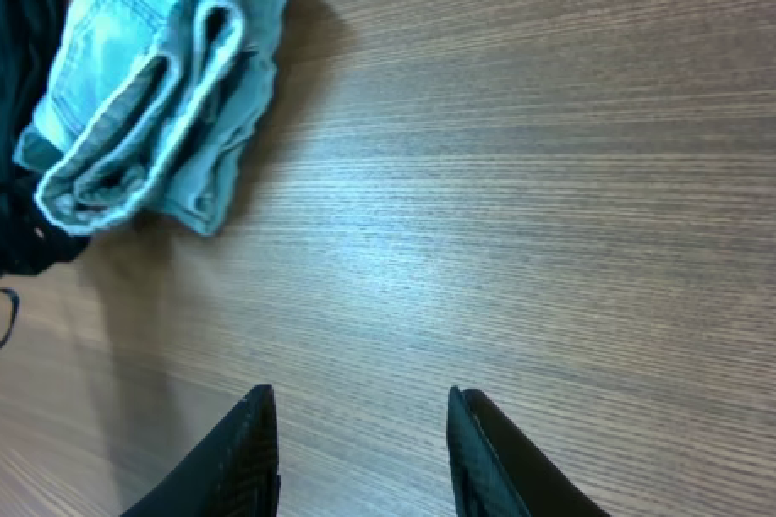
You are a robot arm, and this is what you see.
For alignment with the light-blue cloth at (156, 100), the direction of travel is left.
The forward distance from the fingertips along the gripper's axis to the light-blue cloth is 26.5 centimeters.
